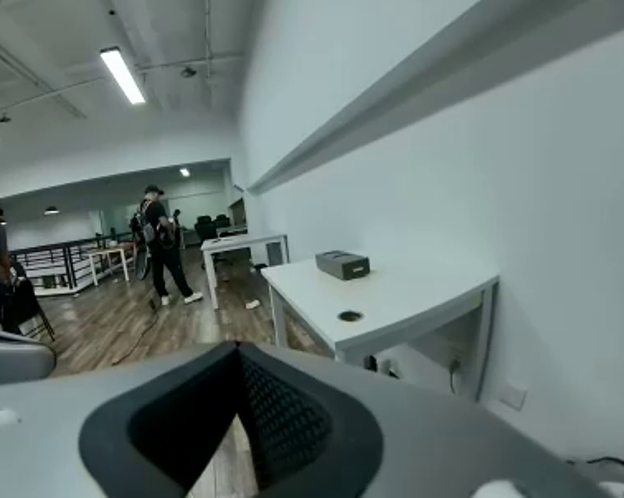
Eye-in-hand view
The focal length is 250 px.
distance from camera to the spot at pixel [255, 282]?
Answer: Maybe 387.3 cm.
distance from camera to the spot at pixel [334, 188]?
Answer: Maybe 175.0 cm.
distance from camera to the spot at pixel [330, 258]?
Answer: Maybe 108.7 cm.
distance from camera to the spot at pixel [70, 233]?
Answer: Maybe 386.0 cm.
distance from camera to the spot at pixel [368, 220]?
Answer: Maybe 144.5 cm.
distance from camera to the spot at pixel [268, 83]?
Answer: Maybe 210.3 cm.
